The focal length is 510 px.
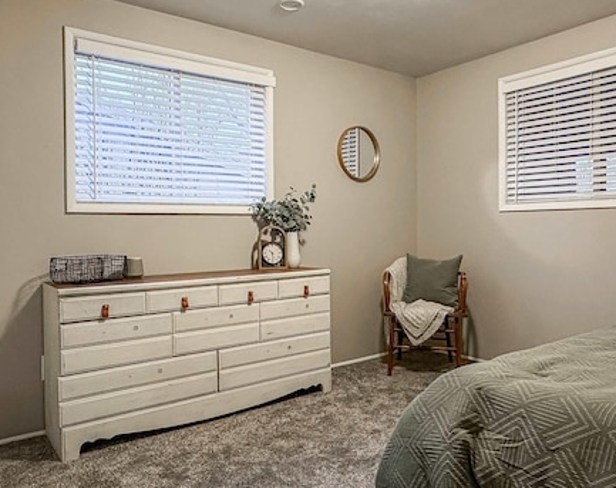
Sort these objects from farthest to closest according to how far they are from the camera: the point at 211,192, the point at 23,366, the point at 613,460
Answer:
the point at 211,192, the point at 23,366, the point at 613,460

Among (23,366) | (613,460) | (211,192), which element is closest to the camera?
(613,460)

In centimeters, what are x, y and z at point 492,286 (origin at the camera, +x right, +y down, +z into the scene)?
(152, 35, 406)

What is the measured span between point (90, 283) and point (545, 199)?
124 inches

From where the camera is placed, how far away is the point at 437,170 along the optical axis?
4487 mm

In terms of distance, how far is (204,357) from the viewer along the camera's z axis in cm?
302

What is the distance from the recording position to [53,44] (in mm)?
2959

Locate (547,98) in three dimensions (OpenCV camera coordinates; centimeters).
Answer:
(180, -109, 369)

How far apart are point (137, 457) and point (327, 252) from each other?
2091 millimetres

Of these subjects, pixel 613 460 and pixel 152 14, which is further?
pixel 152 14

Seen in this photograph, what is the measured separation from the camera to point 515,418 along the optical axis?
1.42 metres

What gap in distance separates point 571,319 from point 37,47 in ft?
12.6

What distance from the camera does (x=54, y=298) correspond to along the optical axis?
265cm

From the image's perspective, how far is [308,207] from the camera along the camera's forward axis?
4.00m

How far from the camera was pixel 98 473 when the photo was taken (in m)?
2.45

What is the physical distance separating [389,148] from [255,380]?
7.80 feet

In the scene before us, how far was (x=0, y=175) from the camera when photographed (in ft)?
9.27

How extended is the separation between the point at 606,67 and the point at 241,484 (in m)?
3.39

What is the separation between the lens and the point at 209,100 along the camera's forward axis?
355cm

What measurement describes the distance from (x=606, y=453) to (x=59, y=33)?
10.7ft

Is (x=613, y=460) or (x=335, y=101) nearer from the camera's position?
(x=613, y=460)

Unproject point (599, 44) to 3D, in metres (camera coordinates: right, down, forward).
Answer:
(1.99, -1.36, 3.32)
